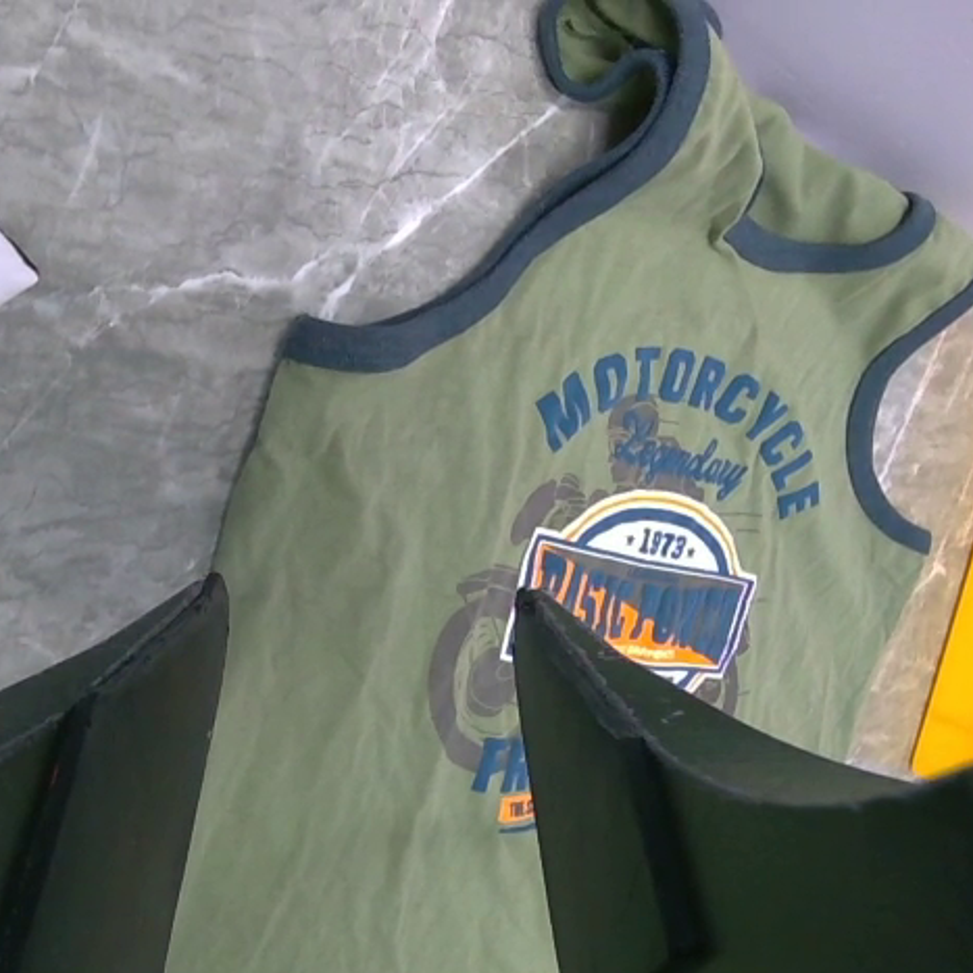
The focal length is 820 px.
Projected onto the approach axis, the distance from the fingertips to the green cloth at x=624, y=421 comes to eight inches.
The side of the gripper that the green cloth at x=624, y=421 is on is the right.
